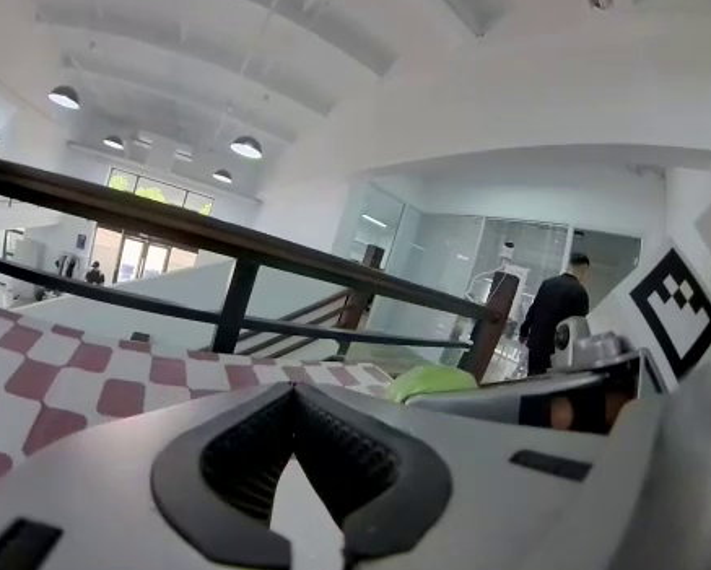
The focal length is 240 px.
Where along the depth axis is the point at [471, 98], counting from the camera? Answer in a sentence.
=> The estimated depth of the point at [471, 98] from the camera is 1.87 m.
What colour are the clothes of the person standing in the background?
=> The person's clothes are black.
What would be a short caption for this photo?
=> Gripper view of a bright indoor space
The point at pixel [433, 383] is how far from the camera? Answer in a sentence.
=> The z-distance from the camera to the point at pixel [433, 383] is 0.15 m.
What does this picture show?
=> A black gripper is in the foreground near a checkered cloth, with a railing, glass partitions and a person in dark clothing in a bright white interior behind it.
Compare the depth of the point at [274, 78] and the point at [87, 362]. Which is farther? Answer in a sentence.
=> Comparing the point at [274, 78] with the point at [87, 362], the object at greater depth is the point at [274, 78].
